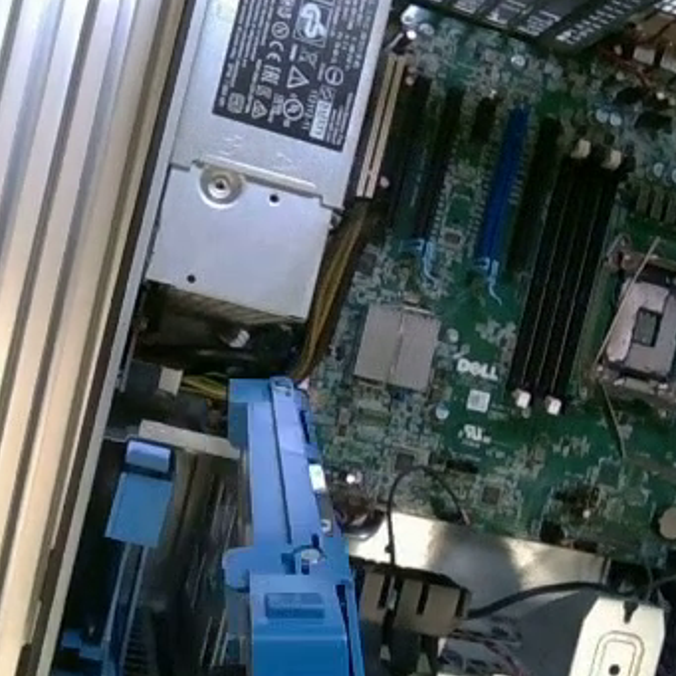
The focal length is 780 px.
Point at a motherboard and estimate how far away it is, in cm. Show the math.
Location: (552, 343)
Edge pixels: (509, 533), (606, 51)
Size in pixels = √((606 − 509)² + (533 − 51)²) = 492 px
True size ≈ 28.9 cm
Distance from the camera = focal length × true size ÷ size in pixels = 780 × 28.9 ÷ 492 = 45.8 cm
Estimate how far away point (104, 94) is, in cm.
43.6
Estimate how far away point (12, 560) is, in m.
0.45
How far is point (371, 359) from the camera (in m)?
0.44
